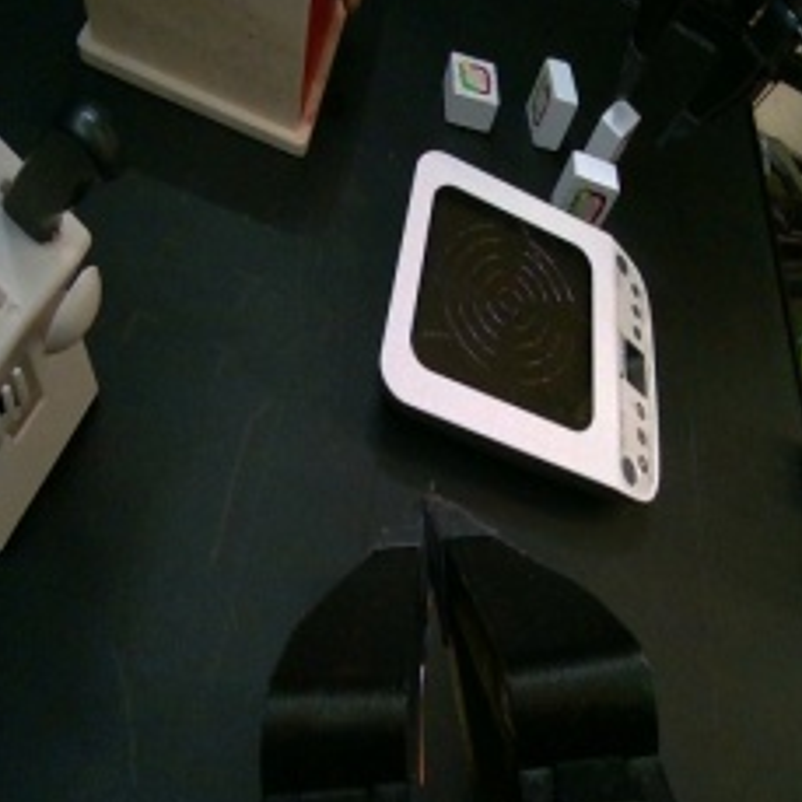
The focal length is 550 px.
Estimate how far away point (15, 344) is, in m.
0.197
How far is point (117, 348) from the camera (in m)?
0.316
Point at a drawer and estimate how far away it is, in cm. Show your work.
Position in the image: (215, 50)
Edges: (106, 71), (330, 71)
Apparent size = 330 - 106 = 224 px
True size ≈ 15.9 cm
Distance = focal length · true size / apparent size = 550 · 15.9 / 224 = 39.0 cm
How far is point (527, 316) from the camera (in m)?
0.365
